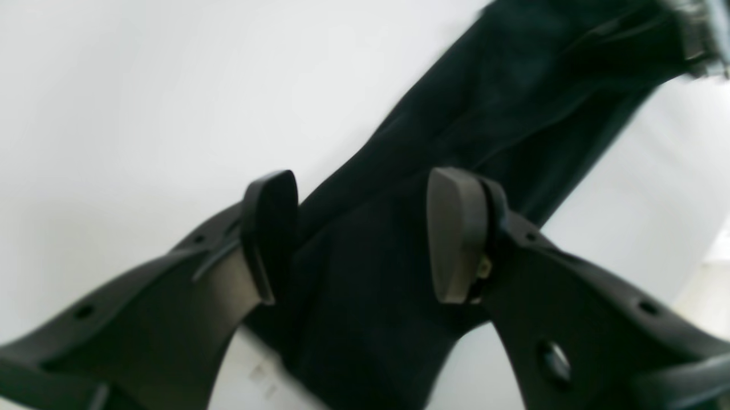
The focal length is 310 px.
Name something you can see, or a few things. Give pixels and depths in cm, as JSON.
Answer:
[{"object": "T-shirt", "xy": [502, 91], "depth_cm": 23.1}]

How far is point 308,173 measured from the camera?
0.784 feet

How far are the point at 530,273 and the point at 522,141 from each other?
0.585ft

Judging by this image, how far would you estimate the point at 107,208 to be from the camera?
0.758ft

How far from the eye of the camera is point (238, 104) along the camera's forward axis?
242 mm

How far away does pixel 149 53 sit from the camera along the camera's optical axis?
0.241 metres

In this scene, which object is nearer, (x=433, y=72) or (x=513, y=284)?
(x=513, y=284)

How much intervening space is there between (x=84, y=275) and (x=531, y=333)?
29.4cm

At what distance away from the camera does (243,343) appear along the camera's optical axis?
23.5 cm

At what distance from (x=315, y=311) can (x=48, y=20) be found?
11.99 inches

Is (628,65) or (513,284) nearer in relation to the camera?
(513,284)

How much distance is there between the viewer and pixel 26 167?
22.7 cm

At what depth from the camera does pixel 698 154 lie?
259mm

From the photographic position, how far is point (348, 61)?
0.817 ft

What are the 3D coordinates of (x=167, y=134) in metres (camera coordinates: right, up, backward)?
(-0.157, 0.057, -0.237)

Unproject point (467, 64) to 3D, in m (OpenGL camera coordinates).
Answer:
(0.075, 0.113, -0.242)

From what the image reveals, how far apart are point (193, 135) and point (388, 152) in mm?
151
